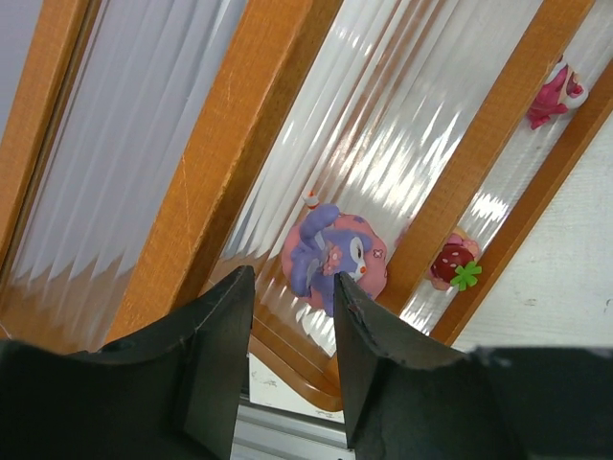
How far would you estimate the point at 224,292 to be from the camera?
113mm

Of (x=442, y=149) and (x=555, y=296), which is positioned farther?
(x=442, y=149)

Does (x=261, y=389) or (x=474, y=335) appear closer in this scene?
(x=474, y=335)

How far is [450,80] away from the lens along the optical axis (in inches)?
13.59

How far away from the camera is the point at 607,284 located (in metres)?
0.295

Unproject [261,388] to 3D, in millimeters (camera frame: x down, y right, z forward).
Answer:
(173, -48, 421)

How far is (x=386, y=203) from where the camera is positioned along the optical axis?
36.8 cm

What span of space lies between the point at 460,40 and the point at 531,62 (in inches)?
7.40

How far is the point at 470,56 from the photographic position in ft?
1.108

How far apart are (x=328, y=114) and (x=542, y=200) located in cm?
20.9

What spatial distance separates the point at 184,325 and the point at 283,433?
0.381m

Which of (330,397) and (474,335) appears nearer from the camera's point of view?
(330,397)

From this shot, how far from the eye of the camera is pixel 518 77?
18.4 cm

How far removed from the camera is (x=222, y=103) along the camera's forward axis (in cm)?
9.8

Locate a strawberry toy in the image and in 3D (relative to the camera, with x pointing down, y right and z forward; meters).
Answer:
[452, 264], at (0.022, 0.112, 0.283)

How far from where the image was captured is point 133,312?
11.3 centimetres

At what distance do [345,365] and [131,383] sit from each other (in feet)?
0.191

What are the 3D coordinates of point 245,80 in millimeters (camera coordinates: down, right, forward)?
(-39, -15, 95)
